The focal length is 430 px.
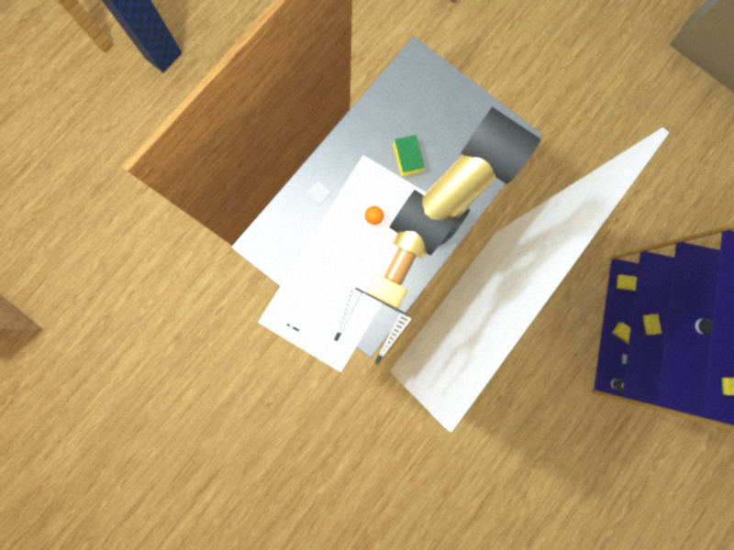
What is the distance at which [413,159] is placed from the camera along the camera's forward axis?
1.36 meters

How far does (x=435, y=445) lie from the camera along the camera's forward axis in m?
2.22

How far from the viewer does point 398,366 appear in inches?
83.55

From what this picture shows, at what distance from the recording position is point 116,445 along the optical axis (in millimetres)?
2144

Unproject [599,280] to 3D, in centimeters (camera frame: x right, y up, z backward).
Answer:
(126.7, -3.2, -236.5)

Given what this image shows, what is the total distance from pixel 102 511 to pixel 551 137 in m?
3.04

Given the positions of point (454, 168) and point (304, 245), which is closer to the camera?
point (454, 168)

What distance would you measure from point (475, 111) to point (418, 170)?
291 mm

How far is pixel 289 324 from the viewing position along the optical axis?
1311 millimetres

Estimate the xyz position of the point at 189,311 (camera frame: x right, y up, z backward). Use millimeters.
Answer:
(-916, -187, -2238)

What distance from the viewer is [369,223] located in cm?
133.5

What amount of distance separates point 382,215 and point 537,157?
59.40 inches

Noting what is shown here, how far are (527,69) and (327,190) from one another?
178.6 centimetres

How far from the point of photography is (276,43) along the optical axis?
1315 mm

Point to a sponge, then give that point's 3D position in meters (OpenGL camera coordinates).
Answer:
(408, 155), at (0.131, 0.375, -1.361)

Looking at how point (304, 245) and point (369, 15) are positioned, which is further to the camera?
point (369, 15)

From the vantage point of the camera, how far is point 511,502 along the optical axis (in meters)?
2.20

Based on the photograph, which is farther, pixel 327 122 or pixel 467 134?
pixel 327 122
